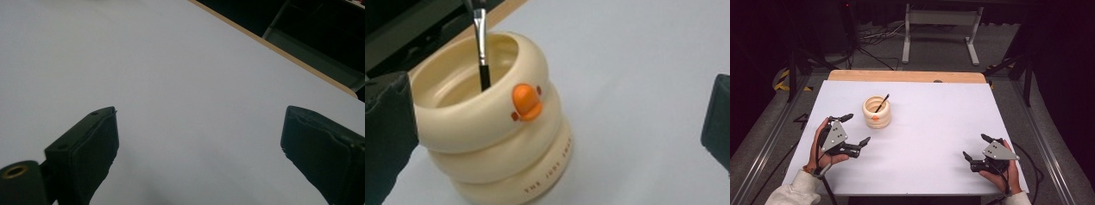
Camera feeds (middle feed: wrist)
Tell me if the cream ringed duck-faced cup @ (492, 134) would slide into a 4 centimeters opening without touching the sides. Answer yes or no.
No.
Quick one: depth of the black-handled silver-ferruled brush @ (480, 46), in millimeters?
~224 millimeters.
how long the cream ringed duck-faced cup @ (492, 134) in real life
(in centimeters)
~13.0 centimeters.
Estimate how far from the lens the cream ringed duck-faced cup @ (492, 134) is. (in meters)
~0.175 meters.
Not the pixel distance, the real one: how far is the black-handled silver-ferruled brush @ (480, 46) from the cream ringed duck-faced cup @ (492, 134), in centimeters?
~7.7 centimeters.
